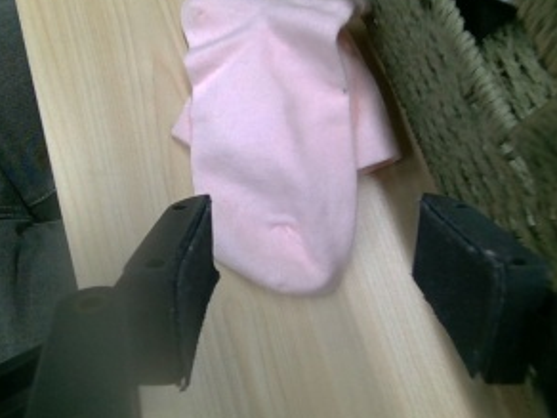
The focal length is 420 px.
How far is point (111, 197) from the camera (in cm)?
21.7
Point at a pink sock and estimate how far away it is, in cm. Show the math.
Location: (281, 132)
Opposite edges: (191, 163), (382, 104)
Apparent size = sqrt((382 - 191)^2 + (163 - 104)^2) = 200 px
Actual size: about 10.2 cm
Depth = focal length * actual size / apparent size = 420 * 10.2 / 200 = 21.4 cm
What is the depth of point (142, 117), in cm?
22.3
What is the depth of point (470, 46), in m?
0.134
